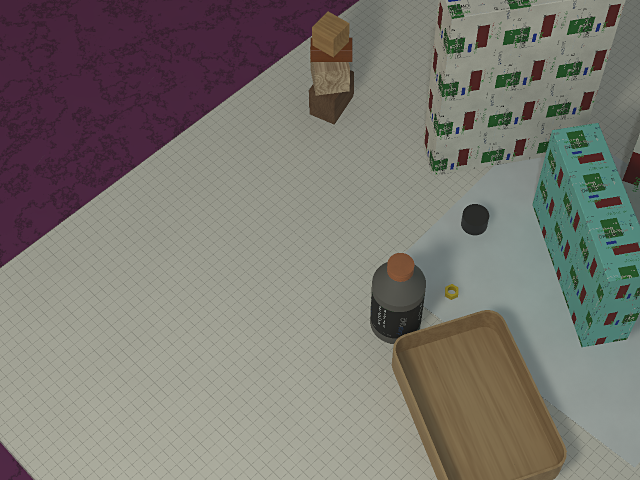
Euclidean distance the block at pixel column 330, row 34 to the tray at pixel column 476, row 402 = 0.49 m
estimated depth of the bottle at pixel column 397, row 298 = 1.26 m
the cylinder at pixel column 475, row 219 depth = 1.41 m
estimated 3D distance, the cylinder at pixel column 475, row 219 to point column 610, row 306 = 0.23 m
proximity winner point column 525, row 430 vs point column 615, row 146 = point column 525, row 430
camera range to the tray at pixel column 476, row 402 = 1.30 m
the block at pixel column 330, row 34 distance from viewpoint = 1.40 m
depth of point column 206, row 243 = 1.42 m
